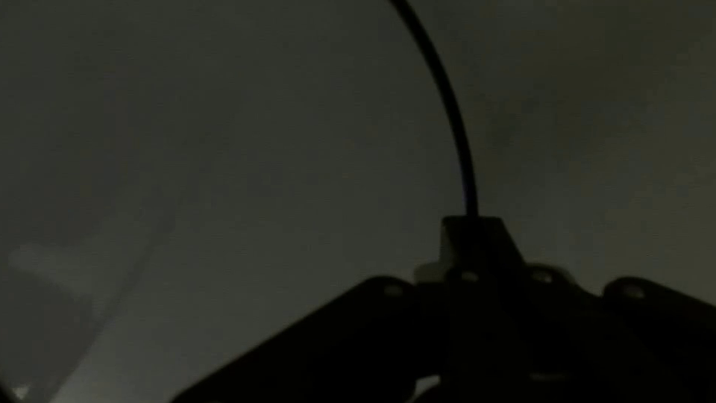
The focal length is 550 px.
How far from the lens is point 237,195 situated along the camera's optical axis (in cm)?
18.6

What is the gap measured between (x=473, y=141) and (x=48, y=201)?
5.61 inches

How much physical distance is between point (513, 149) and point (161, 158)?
0.114m

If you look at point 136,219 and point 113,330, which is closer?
point 136,219

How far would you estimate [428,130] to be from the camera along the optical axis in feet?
0.573

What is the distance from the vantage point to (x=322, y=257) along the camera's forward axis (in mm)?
198

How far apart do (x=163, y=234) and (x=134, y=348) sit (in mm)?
57

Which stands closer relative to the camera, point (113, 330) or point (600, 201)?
point (600, 201)

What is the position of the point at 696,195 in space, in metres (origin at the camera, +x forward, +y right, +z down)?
(0.186, 0.118, -0.002)

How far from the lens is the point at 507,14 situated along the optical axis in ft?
0.497

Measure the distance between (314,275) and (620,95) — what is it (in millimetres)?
120

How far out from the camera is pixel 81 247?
7.79 inches

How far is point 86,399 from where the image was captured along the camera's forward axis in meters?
0.237

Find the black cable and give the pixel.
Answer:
(455, 110)

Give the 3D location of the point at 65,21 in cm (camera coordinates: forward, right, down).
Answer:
(15.7, -8.2, -5.1)

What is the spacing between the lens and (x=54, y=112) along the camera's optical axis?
6.73 inches

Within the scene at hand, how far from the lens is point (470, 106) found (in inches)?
6.56

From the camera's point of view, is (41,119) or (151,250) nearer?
(41,119)
